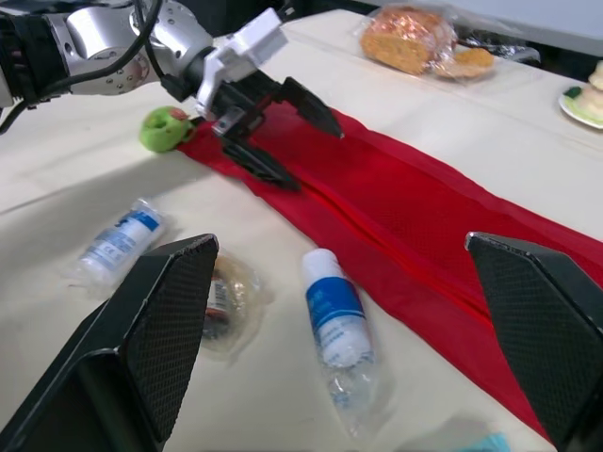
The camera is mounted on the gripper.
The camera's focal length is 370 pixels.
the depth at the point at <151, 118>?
Maybe 40.0 cm.
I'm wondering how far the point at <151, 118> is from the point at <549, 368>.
Around 42.0 cm.
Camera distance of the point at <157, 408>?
Roughly 6.5 cm from the viewpoint.
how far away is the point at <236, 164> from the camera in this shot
Somewhere near 37.2 cm.
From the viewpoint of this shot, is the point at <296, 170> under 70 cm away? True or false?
True.
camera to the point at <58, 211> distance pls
Approximately 33.0 cm.
